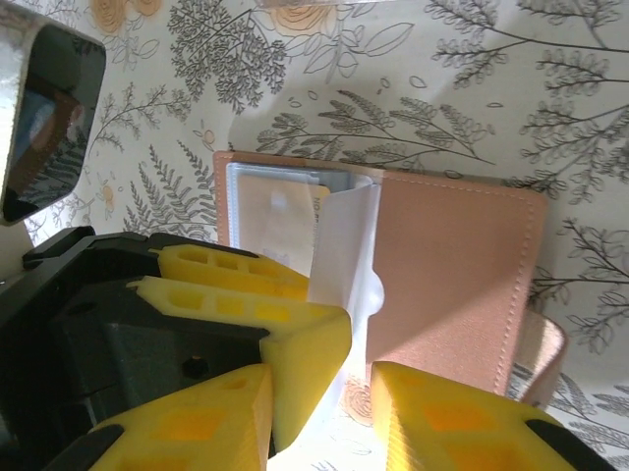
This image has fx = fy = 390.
1. How far ahead of your fingertips is the card at 280,210, counting only the way the gripper faces? (Unit: inches) No need to be exact. Return JSON.
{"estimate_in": 4}
2. Please say if the card at 280,210 is on the left or right of the tool. Return JSON.
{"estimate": "left"}
